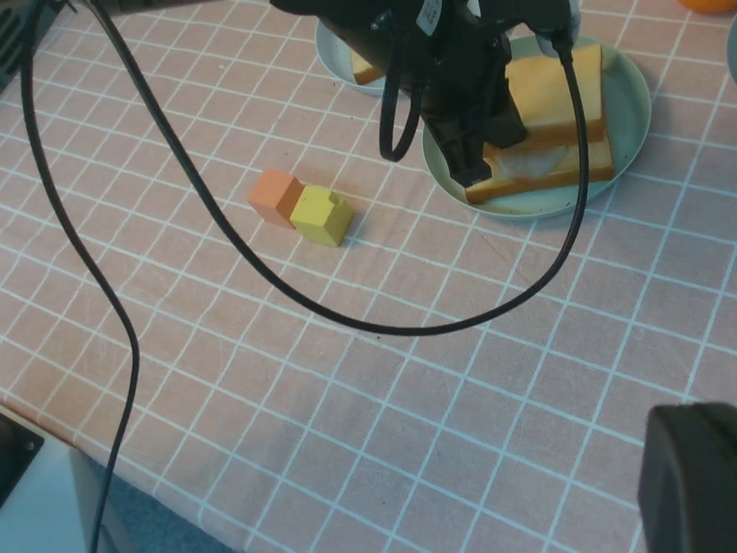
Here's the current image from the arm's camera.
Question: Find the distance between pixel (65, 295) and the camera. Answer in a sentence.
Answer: The range from the camera to pixel (65, 295) is 27.4in.

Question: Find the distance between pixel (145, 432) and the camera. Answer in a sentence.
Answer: Relative to the camera, pixel (145, 432) sits at a depth of 23.1in.

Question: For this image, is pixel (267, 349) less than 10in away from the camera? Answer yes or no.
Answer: No.

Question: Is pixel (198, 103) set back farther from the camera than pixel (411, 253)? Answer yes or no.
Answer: Yes.

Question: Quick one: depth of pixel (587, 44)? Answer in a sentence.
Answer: From where the picture was taken, pixel (587, 44) is about 24.3in away.

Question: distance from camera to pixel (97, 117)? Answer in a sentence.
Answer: By my estimate, pixel (97, 117) is 32.3in from the camera.

